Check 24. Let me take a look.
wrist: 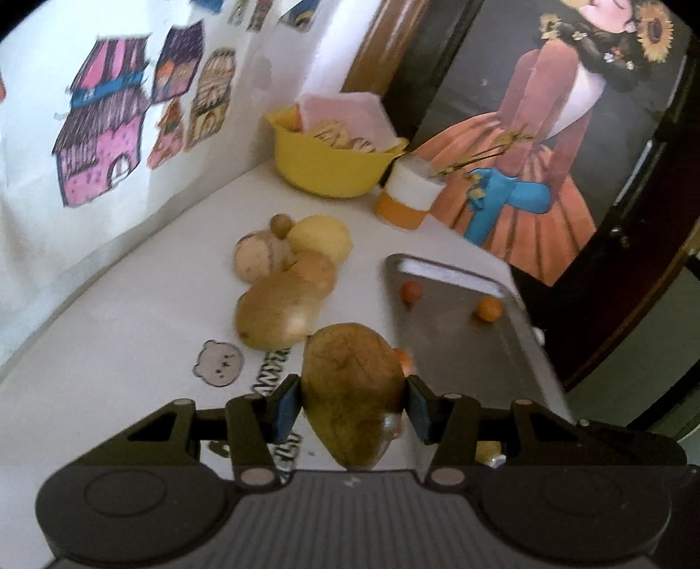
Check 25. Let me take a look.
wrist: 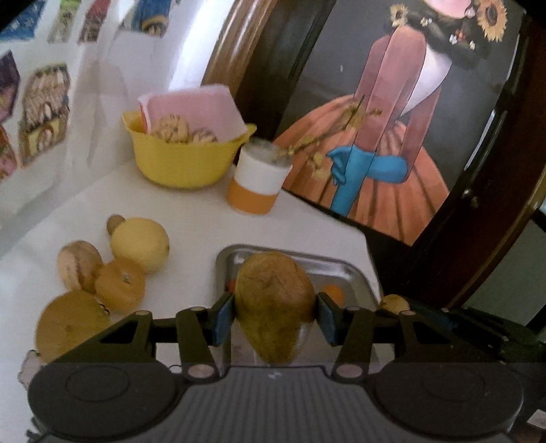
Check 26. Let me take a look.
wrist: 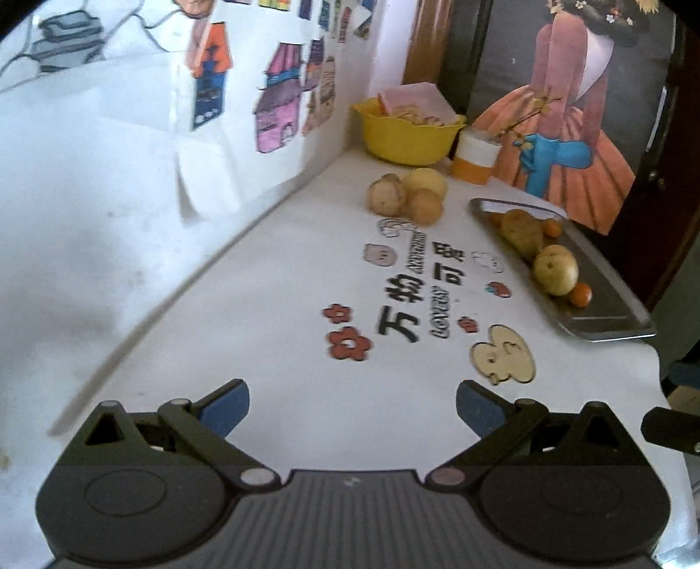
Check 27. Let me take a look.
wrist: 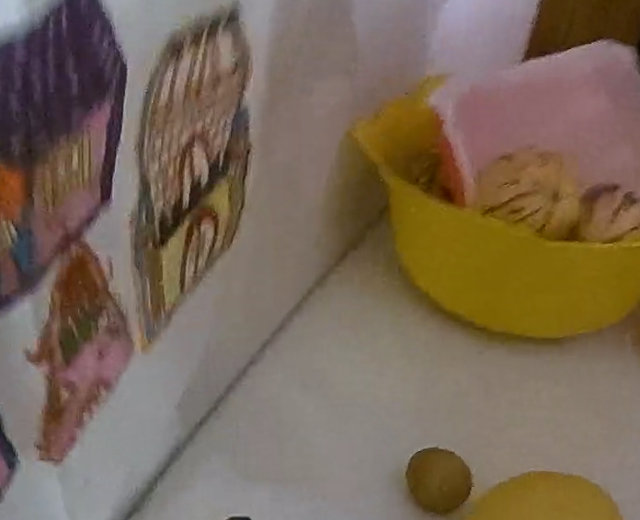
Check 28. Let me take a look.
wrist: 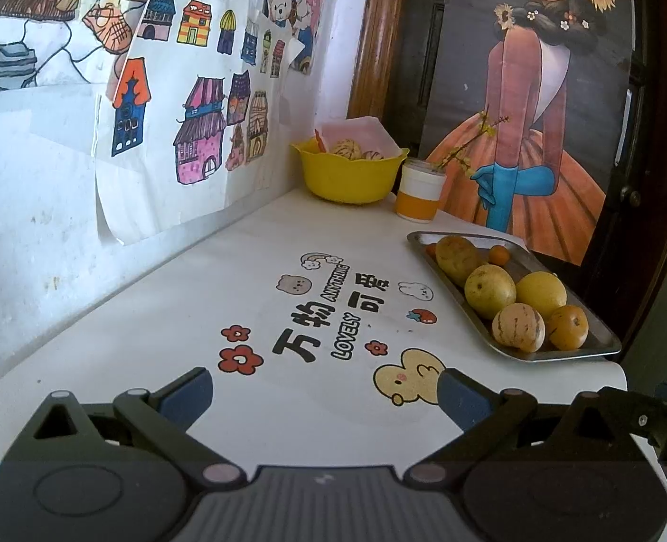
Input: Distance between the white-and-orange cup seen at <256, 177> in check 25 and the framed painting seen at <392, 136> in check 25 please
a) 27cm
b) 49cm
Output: b
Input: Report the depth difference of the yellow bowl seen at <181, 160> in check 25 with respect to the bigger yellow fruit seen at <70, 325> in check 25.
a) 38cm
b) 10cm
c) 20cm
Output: c
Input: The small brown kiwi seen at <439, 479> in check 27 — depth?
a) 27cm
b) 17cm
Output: a
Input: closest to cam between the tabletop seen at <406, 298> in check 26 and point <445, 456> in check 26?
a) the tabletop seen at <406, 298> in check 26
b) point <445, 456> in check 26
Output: b
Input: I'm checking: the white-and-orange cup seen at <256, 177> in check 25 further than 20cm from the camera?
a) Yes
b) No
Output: a
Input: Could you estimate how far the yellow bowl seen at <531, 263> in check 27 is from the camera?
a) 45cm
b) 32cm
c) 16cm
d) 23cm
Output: b
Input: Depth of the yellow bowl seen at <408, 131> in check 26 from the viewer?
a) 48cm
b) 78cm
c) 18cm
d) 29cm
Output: a
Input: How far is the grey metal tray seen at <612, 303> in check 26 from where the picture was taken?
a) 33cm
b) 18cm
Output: a
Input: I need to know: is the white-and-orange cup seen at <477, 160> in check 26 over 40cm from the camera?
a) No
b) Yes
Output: b
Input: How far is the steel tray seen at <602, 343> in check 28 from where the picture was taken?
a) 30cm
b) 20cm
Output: a
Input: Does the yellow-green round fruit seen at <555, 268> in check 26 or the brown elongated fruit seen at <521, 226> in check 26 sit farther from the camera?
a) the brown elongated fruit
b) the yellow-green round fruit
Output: a
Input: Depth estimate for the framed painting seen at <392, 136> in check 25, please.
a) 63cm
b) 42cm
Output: a
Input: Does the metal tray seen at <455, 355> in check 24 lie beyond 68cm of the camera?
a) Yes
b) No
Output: b
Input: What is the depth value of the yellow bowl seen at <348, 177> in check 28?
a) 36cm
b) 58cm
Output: b
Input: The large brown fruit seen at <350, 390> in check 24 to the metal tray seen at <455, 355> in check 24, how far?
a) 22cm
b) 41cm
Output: a
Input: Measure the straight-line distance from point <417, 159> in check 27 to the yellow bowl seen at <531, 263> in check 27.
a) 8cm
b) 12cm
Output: b
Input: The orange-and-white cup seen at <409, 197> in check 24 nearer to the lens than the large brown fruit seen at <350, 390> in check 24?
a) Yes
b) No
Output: b
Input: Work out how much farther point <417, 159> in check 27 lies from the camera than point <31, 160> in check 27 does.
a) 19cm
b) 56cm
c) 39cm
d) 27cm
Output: d
